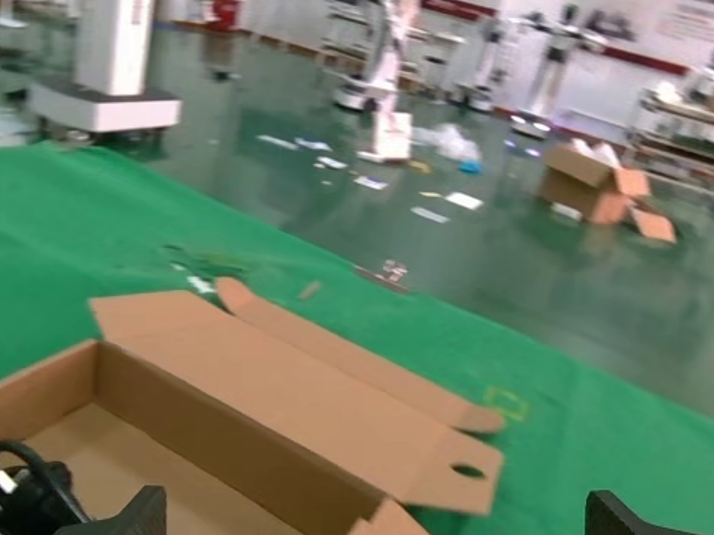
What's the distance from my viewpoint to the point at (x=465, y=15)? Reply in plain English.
From the lens, the point at (x=465, y=15) is about 5.50 m away.
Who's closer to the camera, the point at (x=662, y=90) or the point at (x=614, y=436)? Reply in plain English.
In the depth comparison of the point at (x=662, y=90) and the point at (x=614, y=436), the closer one is the point at (x=614, y=436).
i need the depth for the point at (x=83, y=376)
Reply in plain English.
The point at (x=83, y=376) sits 0.40 m from the camera.
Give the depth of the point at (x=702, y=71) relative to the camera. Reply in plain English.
Seen from the camera, the point at (x=702, y=71) lies at a depth of 4.91 m.
